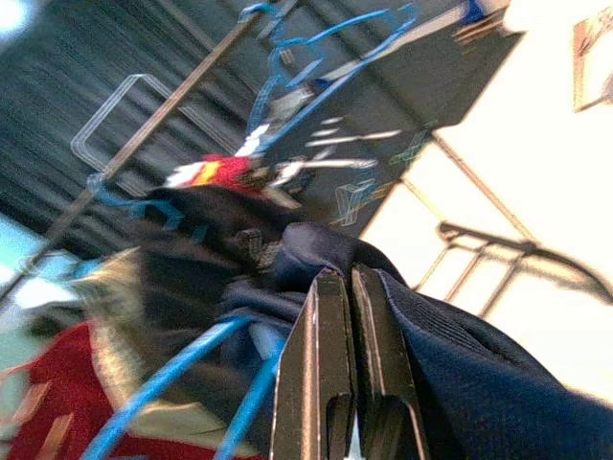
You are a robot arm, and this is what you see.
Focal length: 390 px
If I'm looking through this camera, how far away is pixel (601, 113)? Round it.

102 centimetres

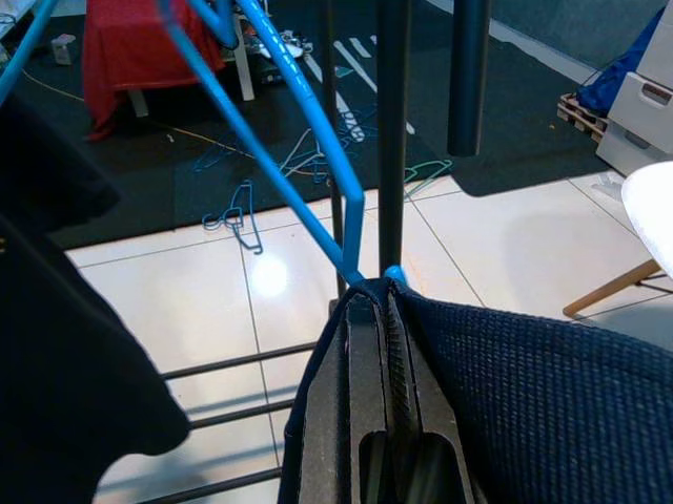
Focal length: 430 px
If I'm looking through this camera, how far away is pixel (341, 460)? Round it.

6 centimetres

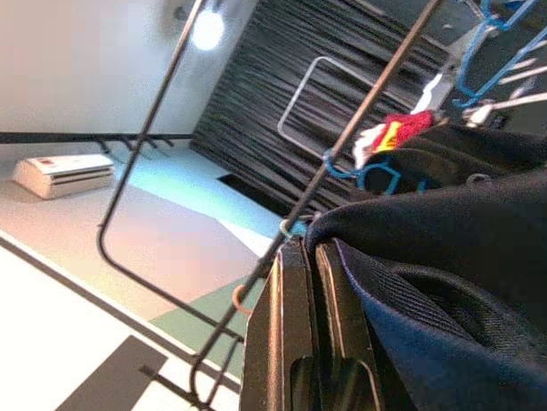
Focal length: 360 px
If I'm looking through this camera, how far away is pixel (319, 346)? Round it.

7 centimetres

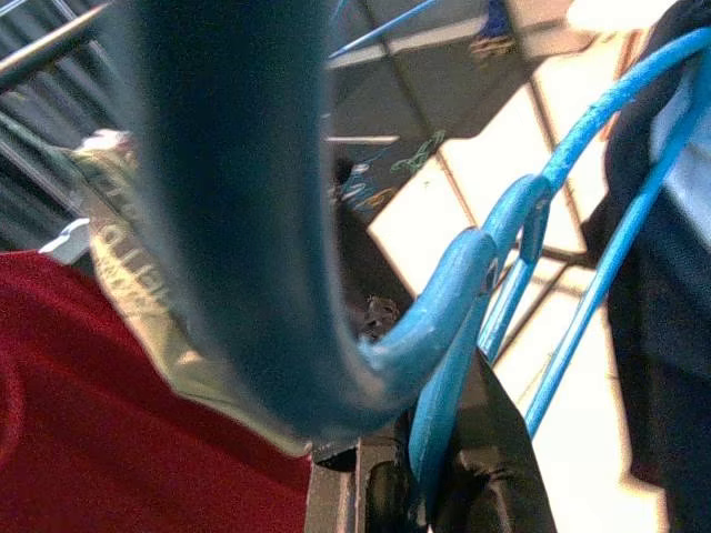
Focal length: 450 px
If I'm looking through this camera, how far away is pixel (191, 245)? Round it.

5 centimetres

